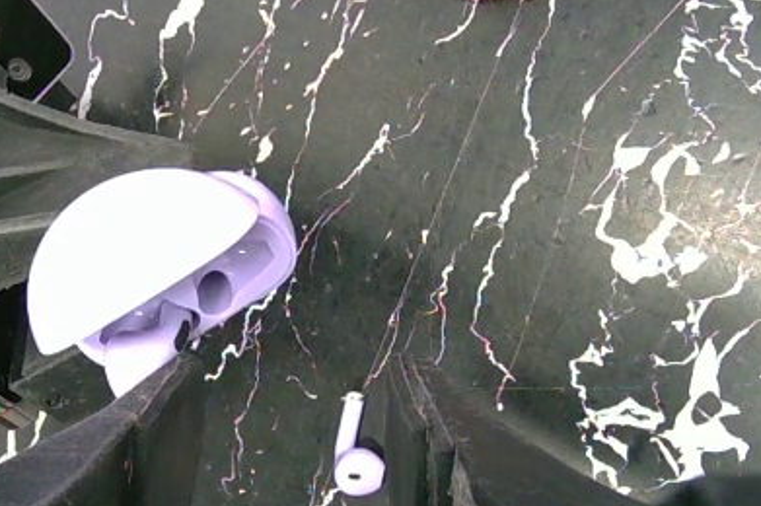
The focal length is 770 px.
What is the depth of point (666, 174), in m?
0.218
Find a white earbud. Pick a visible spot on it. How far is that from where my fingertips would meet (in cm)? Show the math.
Where the fingertips would meet: at (292, 368), depth: about 14.9 cm
White earbud: at (357, 468), depth: about 24.7 cm
Ahead = object depth - fingertip depth = 24.7 - 14.9 = 9.8 cm
Right of the fingertips: about 1.5 cm
Down from the fingertips: about 4.3 cm
Straight-line distance = sqrt(ahead^2 + right^2 + down^2) = sqrt(9.8^2 + 1.5^2 + 4.3^2) = 10.8 cm
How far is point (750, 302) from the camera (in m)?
0.208
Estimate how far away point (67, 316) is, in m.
0.131
